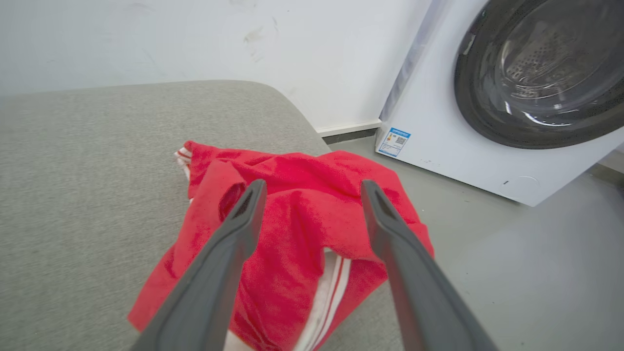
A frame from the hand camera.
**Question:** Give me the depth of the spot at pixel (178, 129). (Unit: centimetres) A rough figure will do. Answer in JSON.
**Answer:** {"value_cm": 27}

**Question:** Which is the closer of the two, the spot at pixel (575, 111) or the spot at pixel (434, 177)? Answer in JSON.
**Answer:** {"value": "spot at pixel (575, 111)"}

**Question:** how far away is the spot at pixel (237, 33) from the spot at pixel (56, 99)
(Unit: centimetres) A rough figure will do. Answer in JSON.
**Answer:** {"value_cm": 33}

